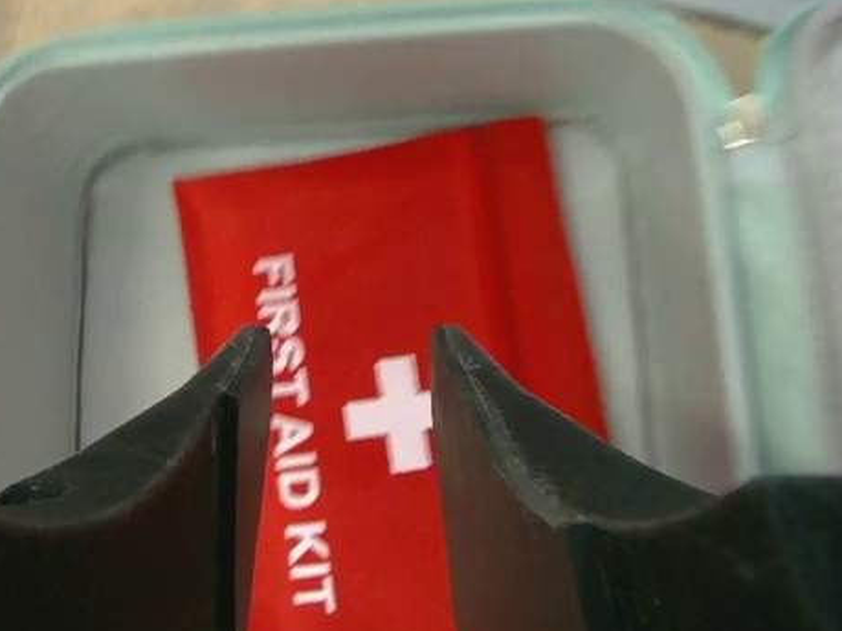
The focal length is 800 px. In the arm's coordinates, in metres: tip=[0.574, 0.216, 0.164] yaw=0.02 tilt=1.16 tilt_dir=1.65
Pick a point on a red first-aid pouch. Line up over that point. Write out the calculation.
Red first-aid pouch: at (362, 246)
Where the gripper would land: (398, 397)
Offset right in the picture ≈ -0.012 m
Offset up in the picture ≈ 0.051 m
Picture right, in the arm's axes = (cos(yaw), sin(yaw)) = (cos(0.02), sin(0.02)) = (1.000, 0.020)
Picture up, in the arm's axes = (-sin(yaw), cos(yaw)) = (-0.020, 1.000)
Move = offset right · picture right + offset up · picture up = -0.012 · (1.000, 0.020) + 0.051 · (-0.020, 1.000) = (-0.013, 0.051) m
New position = tip + move = (0.574, 0.216) + (-0.013, 0.051) = (0.561, 0.267) m
Length of the move = √((-0.013)² + 0.051²) = 0.053 m
Lined up to begin with (within 0.02 m)? 0.053 ≥ 0.02, so no
